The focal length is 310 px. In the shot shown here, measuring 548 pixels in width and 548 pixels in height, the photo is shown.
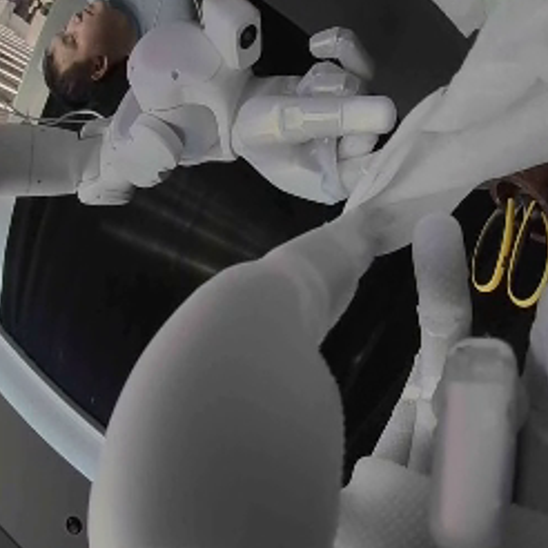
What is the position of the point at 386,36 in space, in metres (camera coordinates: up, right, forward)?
(0.274, 0.141, 0.363)

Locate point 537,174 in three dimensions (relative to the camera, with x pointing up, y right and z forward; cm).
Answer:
(7.7, 21.5, 18.6)

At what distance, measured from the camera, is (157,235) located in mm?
1214

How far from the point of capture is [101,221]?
1.233 m

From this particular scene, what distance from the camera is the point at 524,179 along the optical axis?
0.191 meters

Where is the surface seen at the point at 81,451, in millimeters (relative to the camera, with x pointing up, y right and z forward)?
(-612, -939, 1197)

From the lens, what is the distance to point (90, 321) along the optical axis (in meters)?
1.294

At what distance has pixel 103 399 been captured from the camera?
134.0 cm

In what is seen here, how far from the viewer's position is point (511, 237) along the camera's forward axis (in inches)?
9.48

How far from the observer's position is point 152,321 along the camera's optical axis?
4.124ft

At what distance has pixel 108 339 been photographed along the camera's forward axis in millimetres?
1293

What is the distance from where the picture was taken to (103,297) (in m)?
1.272
